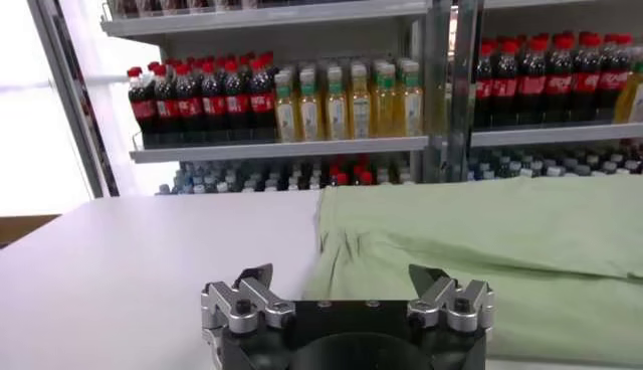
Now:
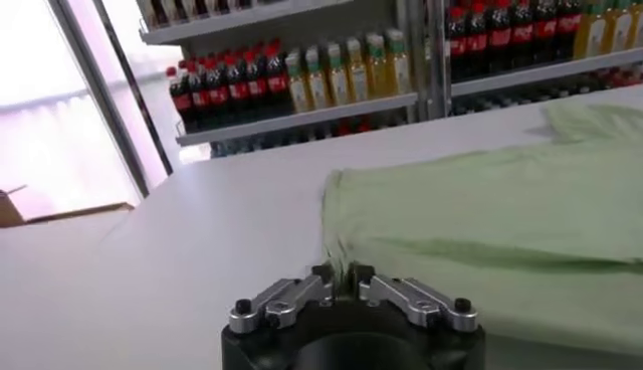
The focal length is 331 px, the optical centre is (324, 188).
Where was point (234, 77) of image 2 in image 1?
[210, 89]
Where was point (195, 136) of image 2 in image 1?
[155, 152]
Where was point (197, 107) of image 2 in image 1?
[161, 118]
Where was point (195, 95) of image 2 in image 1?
[160, 103]
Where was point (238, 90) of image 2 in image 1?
[213, 105]
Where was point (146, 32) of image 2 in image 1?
[108, 21]
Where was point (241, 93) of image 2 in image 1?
[216, 108]
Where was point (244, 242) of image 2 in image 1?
out of view
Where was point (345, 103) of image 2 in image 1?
[341, 137]
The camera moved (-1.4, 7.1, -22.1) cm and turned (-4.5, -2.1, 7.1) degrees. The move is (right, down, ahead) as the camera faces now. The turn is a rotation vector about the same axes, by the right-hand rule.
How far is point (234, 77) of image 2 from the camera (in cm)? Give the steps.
Same point in image 1: (210, 89)
Lens distortion: small
Without the rotation = (210, 89) rotated by (4.5, 2.1, -7.1) degrees = (208, 76)
Parallax in x = 208 - 234 = -26 px
Pixels from centre = 208 - 324 = -116 px
Depth = (focal length * move right - pixels from centre * move ahead) / parallax = (331 * (-1.4) - (-116) * (-22.1)) / (-26) = (-463.4 - 2563.6) / (-26) = -3027 / (-26) = 116.4 cm
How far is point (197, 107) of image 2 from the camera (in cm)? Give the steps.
Same point in image 1: (161, 118)
Lens distortion: small
Without the rotation = (161, 118) rotated by (4.5, 2.1, -7.1) degrees = (164, 112)
Parallax in x = 164 - 197 = -33 px
Pixels from centre = 164 - 324 = -160 px
Depth = (focal length * move right - pixels from centre * move ahead) / parallax = (331 * (-1.4) - (-160) * (-22.1)) / (-33) = (-463.4 - 3536) / (-33) = -3999.4 / (-33) = 121.2 cm
